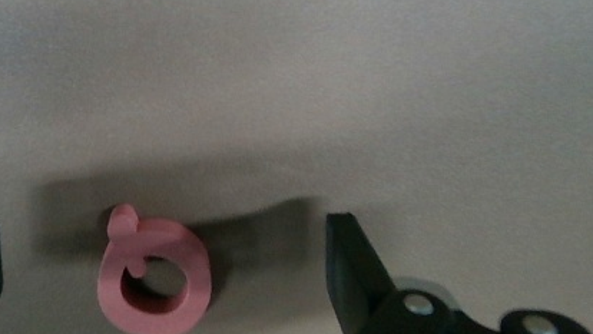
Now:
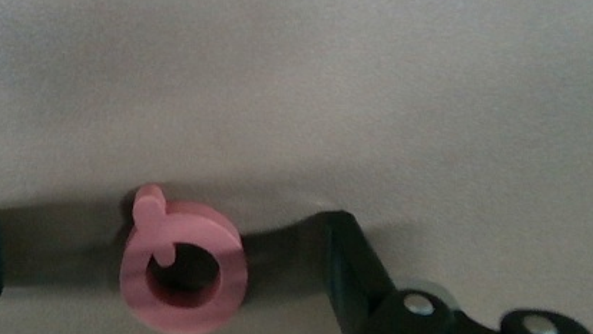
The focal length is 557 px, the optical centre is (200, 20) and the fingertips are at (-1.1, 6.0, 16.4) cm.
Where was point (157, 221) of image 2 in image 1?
[129, 237]
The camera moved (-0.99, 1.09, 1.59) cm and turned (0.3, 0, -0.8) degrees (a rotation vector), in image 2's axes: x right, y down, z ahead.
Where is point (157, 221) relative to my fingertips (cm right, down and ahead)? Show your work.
In image 1: (129, 237)
Lens distortion: small
Without the rotation = (129, 237) rotated by (-0.3, 0, 0.8) degrees = (126, 239)
Parallax in x = 126 - 157 = -31 px
Pixels from centre = 126 - 200 = -74 px
Depth = (focal length · move right - pixels from centre · move ahead) / parallax = (557 · (-0.99) - (-74) · 1.59) / (-31) = (-551.43 - (-117.66)) / (-31) = -433.77 / (-31) = 14.0 cm
Right of the camera = (x - centre x) · depth / focal length = (157 - 200) · 14.0 / 557 = -1.1 cm
Down from the camera = (y - centre y) · depth / focal length = (221 - 20) · 14.0 / 557 = 5.1 cm
Offset = (right, down, depth) - fingertips = (-1.1, 5.1, 14.0) - (-1.1, 6.0, 16.4) = (0.0, -0.9, -2.4) cm
Would the fingertips close on that exact spot? maybe
